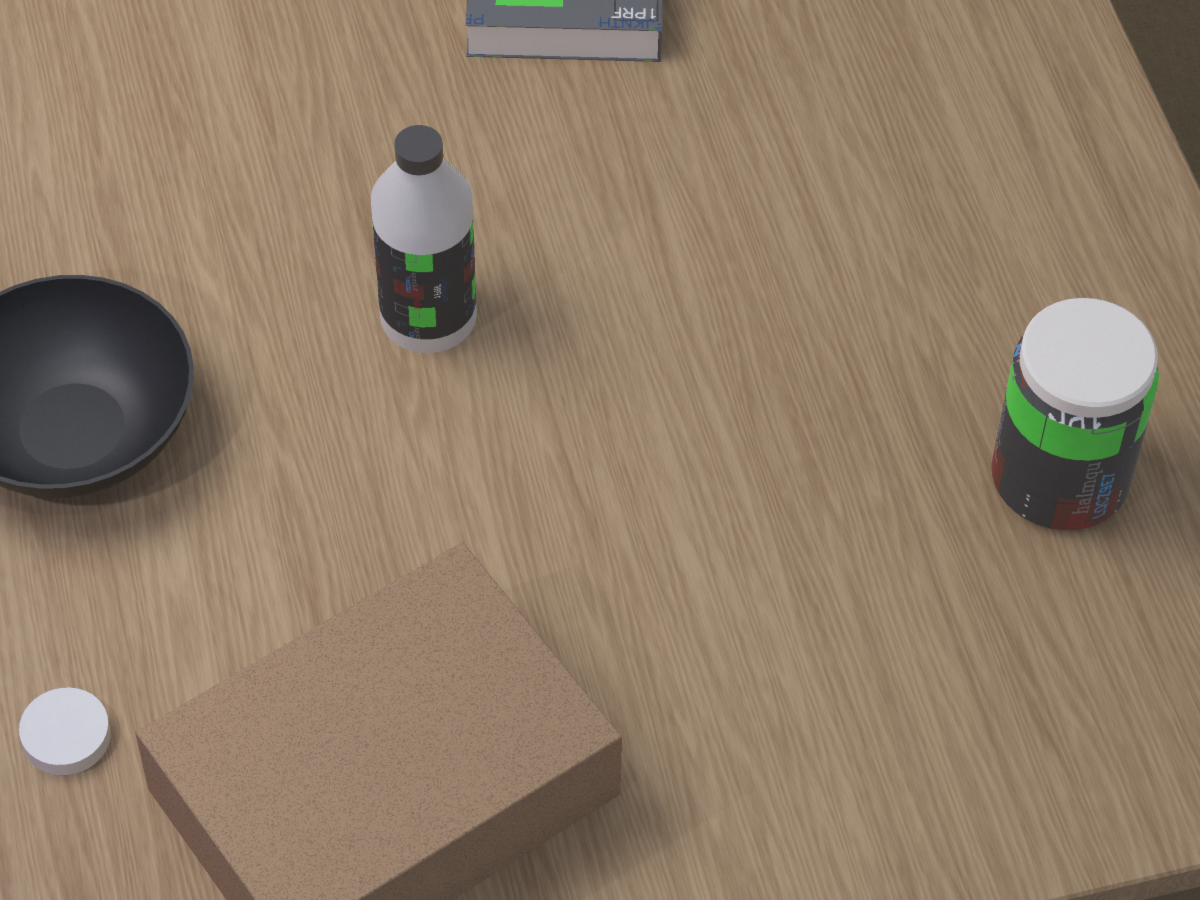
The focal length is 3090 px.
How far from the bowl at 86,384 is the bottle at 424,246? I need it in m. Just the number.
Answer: 0.25
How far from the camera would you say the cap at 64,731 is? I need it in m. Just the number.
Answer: 1.86
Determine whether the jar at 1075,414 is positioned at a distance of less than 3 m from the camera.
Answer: yes
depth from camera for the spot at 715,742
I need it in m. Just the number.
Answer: 1.88
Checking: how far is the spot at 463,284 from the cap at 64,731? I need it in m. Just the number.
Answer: 0.39
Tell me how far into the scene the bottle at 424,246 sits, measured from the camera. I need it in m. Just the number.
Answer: 1.95
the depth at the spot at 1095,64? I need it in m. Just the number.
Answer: 2.19
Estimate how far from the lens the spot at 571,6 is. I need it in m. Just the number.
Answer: 2.17
